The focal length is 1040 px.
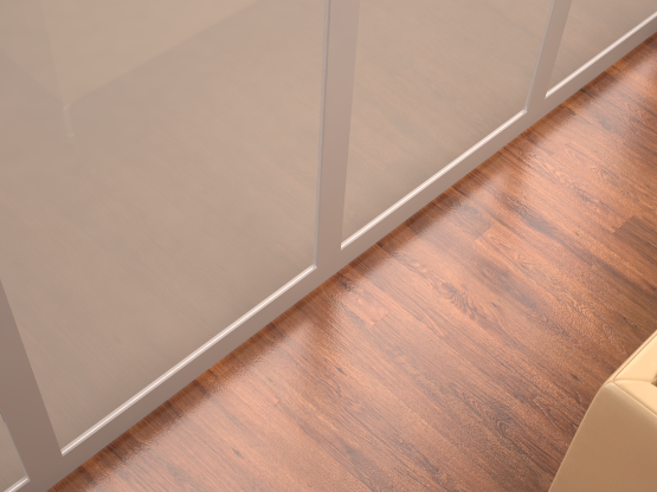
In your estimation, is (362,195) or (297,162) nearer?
(297,162)

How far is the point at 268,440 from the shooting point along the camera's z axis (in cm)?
292

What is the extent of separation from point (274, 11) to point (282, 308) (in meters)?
1.09

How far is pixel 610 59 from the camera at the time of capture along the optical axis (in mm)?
3932

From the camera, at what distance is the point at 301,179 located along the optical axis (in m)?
2.80

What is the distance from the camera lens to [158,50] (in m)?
2.11

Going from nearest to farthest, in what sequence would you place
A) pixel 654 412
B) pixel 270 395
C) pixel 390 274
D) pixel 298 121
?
1. pixel 654 412
2. pixel 298 121
3. pixel 270 395
4. pixel 390 274

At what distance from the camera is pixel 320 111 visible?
267cm

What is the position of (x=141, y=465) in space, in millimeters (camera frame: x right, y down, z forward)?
(-510, 600, 2859)

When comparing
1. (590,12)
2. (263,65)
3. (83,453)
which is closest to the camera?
(263,65)

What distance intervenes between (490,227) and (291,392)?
92 centimetres

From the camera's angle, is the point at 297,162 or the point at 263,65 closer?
the point at 263,65

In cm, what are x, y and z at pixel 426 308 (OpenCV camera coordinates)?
(31, 19, 324)

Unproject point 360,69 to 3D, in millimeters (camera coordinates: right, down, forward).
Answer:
(84, -446, 2694)

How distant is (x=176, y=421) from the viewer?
2.95m

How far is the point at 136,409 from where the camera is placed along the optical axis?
113 inches

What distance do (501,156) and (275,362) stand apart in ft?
3.83

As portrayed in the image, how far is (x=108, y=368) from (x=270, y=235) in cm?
56

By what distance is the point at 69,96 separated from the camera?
201 centimetres

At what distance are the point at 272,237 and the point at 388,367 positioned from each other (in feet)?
1.81

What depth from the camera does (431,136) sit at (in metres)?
3.22

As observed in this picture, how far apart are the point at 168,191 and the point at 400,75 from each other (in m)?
0.79
